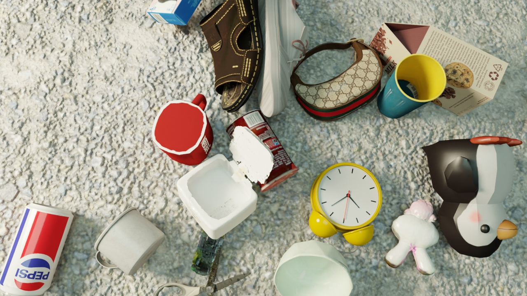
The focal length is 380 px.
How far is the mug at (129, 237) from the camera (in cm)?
59.1
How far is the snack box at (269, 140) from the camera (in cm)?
62.7
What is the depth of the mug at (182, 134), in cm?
62.0
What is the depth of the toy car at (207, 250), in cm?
61.3
